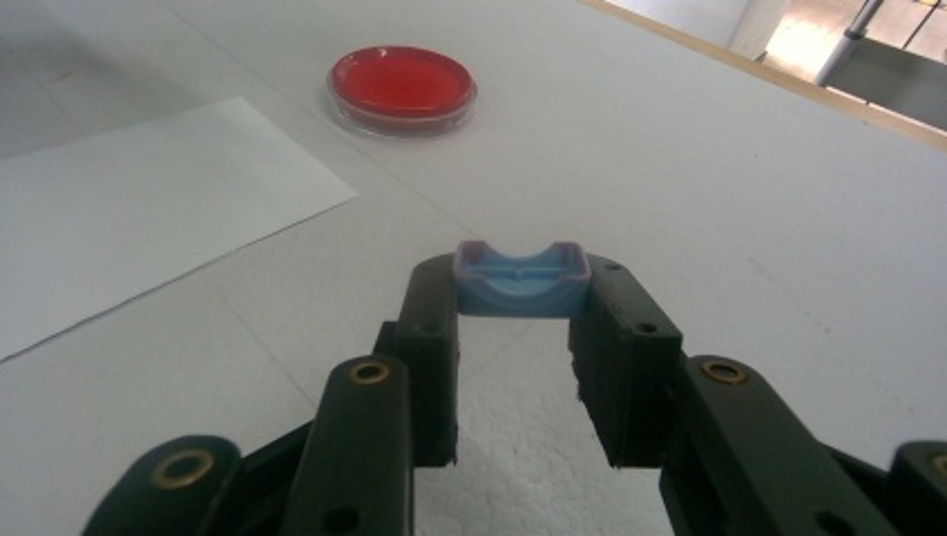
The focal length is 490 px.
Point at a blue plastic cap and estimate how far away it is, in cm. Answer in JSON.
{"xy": [534, 284], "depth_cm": 8.1}
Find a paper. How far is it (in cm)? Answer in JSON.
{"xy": [130, 204], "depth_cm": 19.1}
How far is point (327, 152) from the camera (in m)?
0.23
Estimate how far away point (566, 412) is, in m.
0.15
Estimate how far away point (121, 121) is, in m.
0.23
